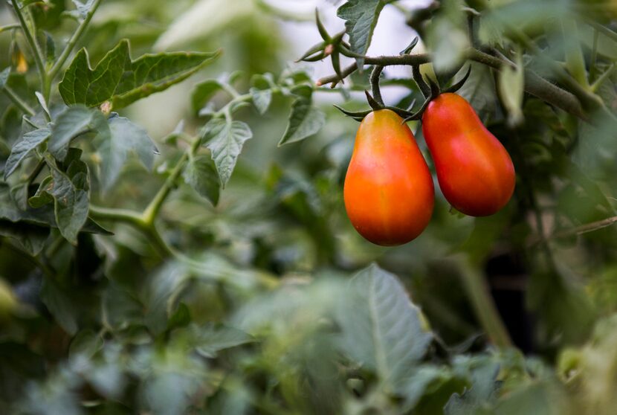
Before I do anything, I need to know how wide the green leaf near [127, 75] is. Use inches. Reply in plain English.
To grasp the green leaf near [127, 75], the gripper must open about 1.0 inches.
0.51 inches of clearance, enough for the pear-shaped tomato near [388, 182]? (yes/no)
No.
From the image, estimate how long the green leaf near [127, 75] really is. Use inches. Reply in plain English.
Judging from the image, the green leaf near [127, 75] is about 2.5 inches long.
